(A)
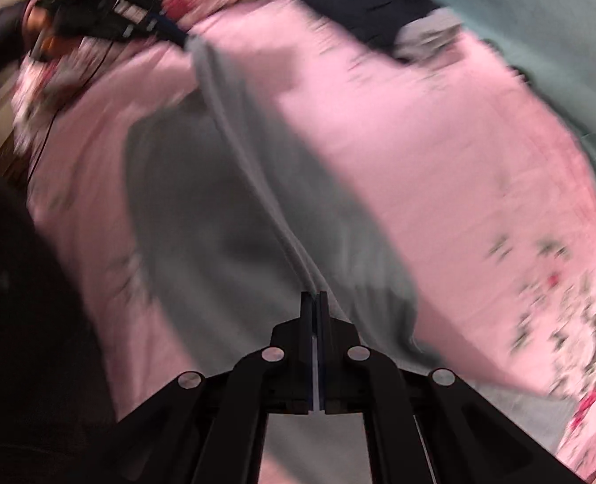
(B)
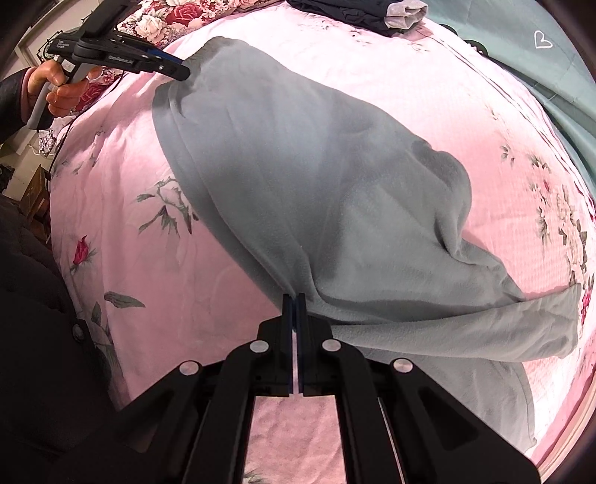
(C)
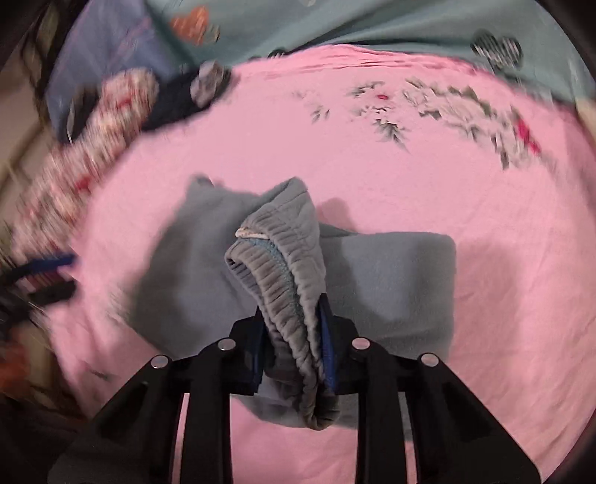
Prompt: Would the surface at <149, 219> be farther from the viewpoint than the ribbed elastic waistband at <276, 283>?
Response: yes

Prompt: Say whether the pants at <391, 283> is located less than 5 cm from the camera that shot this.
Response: no

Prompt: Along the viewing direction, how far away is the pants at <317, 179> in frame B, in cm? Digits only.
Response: 16.9

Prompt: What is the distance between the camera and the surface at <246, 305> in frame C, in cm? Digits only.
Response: 14.7

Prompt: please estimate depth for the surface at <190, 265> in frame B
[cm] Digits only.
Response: 15.6

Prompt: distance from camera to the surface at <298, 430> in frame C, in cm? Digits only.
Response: 11.3

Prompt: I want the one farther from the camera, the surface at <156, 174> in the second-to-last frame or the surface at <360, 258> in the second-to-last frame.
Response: surface at <156, 174> in the second-to-last frame

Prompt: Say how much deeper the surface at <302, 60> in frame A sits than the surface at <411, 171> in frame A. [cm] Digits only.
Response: 5.7

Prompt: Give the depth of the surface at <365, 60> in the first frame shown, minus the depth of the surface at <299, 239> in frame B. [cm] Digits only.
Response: 17.6

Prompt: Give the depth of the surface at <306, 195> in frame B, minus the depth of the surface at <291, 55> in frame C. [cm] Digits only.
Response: -22.9

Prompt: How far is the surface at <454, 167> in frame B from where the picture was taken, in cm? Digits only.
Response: 16.5

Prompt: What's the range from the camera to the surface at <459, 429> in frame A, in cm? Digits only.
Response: 4.5

